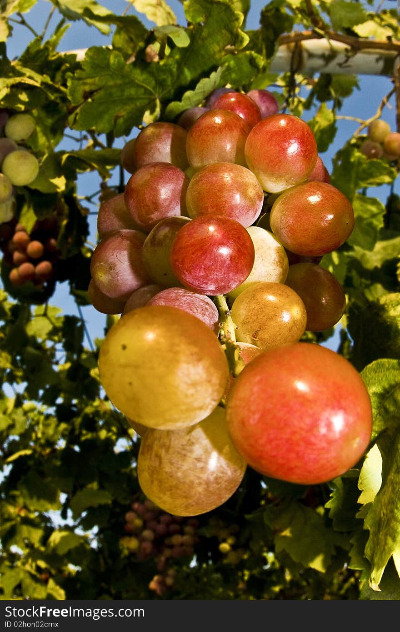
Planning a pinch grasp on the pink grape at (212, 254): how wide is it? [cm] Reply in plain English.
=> Side to side, the width of the pink grape at (212, 254) is about 2 cm.
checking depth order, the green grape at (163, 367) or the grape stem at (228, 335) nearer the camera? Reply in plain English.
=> Weighing the green grape at (163, 367) against the grape stem at (228, 335) for camera distance, the nearer is the green grape.
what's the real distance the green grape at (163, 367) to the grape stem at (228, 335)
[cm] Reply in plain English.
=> distance from the green grape at (163, 367) to the grape stem at (228, 335) is roughly 4 cm
